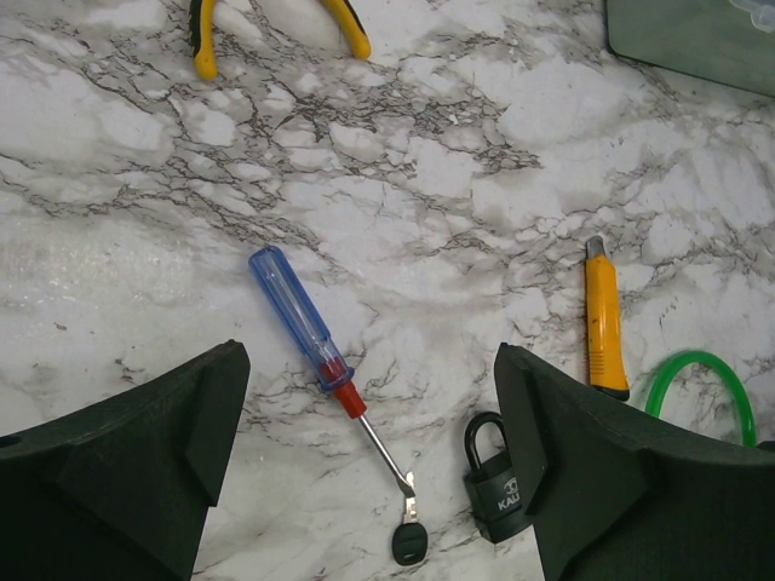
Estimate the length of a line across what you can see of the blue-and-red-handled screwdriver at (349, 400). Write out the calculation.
Physical size ≈ 19.1 cm
Edge pixels: (261, 251), (407, 497)
Size in pixels = √((407 - 261)² + (497 - 251)²) = 286 px
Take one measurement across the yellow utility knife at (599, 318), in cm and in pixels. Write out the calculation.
Physical size ≈ 2.8 cm
Edge pixels: (588, 320), (620, 317)
Size in pixels = √((620 - 588)² + (320 - 317)²) = 32 px
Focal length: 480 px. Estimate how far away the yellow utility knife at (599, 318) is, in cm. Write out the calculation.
Distance from the camera = focal length × physical size / size in pixels = 480 × 2.8 / 32 = 42.0 cm
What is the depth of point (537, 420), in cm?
11.0
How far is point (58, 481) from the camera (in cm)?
6.5
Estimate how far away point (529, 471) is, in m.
0.116
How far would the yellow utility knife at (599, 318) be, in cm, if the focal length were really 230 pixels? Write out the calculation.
Distance from the camera = focal length × physical size / size in pixels = 230 × 2.8 / 32 = 20.1 cm
